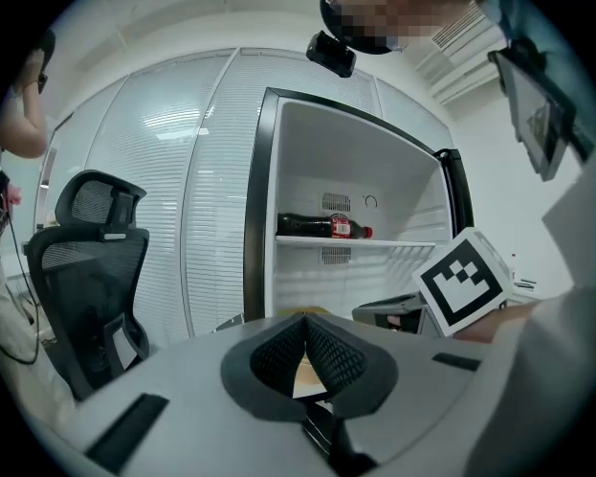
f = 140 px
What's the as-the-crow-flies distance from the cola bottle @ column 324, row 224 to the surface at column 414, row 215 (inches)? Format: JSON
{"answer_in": 9.9}
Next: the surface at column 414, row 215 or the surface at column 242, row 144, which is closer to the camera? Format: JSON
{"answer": "surface at column 414, row 215"}
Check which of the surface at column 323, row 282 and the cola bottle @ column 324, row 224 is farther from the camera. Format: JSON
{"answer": "surface at column 323, row 282"}
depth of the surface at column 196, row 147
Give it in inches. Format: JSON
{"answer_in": 21.7}
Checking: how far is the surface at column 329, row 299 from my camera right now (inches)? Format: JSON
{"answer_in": 14.9}
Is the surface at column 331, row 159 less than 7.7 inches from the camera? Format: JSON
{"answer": false}
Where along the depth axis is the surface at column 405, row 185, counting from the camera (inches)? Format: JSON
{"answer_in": 13.1}
